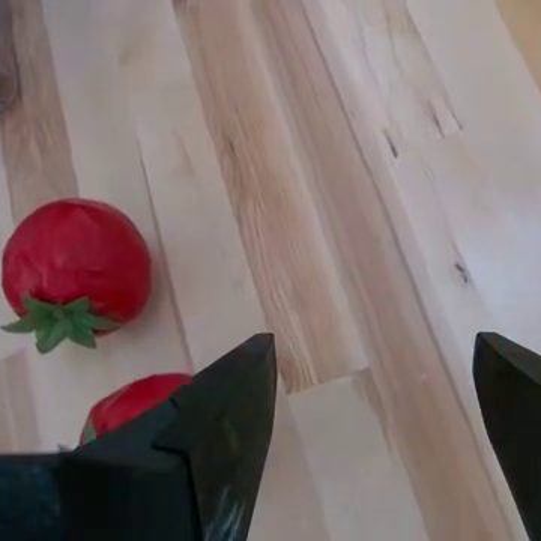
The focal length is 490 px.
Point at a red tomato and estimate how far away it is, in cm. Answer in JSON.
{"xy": [75, 277], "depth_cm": 21.1}
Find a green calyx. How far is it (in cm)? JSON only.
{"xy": [59, 322], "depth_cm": 21.9}
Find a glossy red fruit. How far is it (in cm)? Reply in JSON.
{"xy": [116, 403], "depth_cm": 19.6}
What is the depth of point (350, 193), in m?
0.260
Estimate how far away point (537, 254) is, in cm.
23.5
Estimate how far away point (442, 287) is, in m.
0.240
